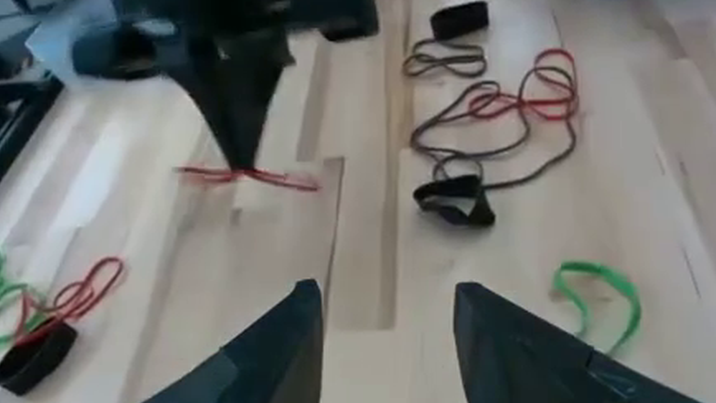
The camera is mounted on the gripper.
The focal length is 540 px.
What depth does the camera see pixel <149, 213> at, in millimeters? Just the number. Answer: 437
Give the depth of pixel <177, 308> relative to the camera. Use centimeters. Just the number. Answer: 36.5
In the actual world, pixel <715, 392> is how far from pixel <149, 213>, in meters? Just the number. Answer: 0.396
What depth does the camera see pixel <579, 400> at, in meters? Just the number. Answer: 0.062
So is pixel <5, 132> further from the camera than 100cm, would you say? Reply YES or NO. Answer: NO
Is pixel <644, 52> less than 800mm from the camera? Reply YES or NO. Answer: YES
